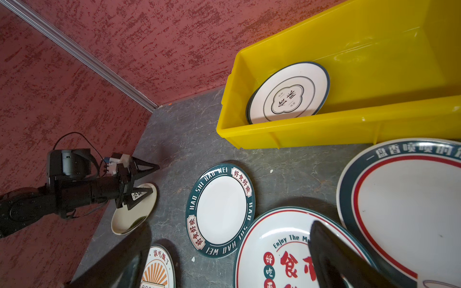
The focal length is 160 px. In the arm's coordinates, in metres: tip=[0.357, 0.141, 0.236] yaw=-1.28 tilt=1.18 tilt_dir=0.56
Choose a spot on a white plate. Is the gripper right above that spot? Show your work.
White plate: at (399, 192)
Going straight down, the gripper lands at: (307, 256)
Gap right in the picture ~ 0.136 m
Gap up in the picture ~ 0.064 m
Picture right, in the arm's axes = (cos(yaw), sin(yaw)) = (cos(-1.28), sin(-1.28)) = (0.287, -0.958)
Picture up, in the arm's axes = (-sin(yaw), cos(yaw)) = (0.958, 0.287)
Move = gap right * picture right + gap up * picture up = 0.136 * (0.287, -0.958) + 0.064 * (0.958, 0.287) = (0.100, -0.112) m
Goal = tip + move = (0.357, 0.141) + (0.100, -0.112) = (0.457, 0.029) m
Length of the move = sqrt(0.100**2 + (-0.112)**2) = 0.150 m
Lined up (within 0.02 m)? 0.150 >= 0.02, so no
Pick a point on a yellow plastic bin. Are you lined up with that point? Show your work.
Yellow plastic bin: at (386, 47)
Going straight down, the gripper lands at: (307, 256)
Gap right in the picture ~ 0.235 m
Gap up in the picture ~ 0.310 m
Picture right, in the arm's axes = (cos(yaw), sin(yaw)) = (cos(-1.28), sin(-1.28)) = (0.287, -0.958)
Picture up, in the arm's axes = (-sin(yaw), cos(yaw)) = (0.958, 0.287)
Move = gap right * picture right + gap up * picture up = 0.235 * (0.287, -0.958) + 0.310 * (0.958, 0.287) = (0.364, -0.136) m
Goal = tip + move = (0.357, 0.141) + (0.364, -0.136) = (0.721, 0.005) m
Length of the move = sqrt(0.364**2 + (-0.136)**2) = 0.389 m
Lined up (within 0.02 m)? 0.389 >= 0.02, so no
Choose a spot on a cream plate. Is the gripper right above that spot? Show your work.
Cream plate: at (292, 94)
Going straight down, the gripper lands at: (307, 256)
Gap right in the picture ~ 0.051 m (measured in the arm's xy plane; from this camera angle, the point appears left of the landing spot)
Gap up in the picture ~ 0.279 m
Picture right, in the arm's axes = (cos(yaw), sin(yaw)) = (cos(-1.28), sin(-1.28)) = (0.287, -0.958)
Picture up, in the arm's axes = (-sin(yaw), cos(yaw)) = (0.958, 0.287)
Move = gap right * picture right + gap up * picture up = 0.051 * (0.287, -0.958) + 0.279 * (0.958, 0.287) = (0.282, 0.031) m
Goal = tip + move = (0.357, 0.141) + (0.282, 0.031) = (0.639, 0.172) m
Length of the move = sqrt(0.282**2 + 0.031**2) = 0.284 m
Lined up (within 0.02 m)? 0.284 >= 0.02, so no
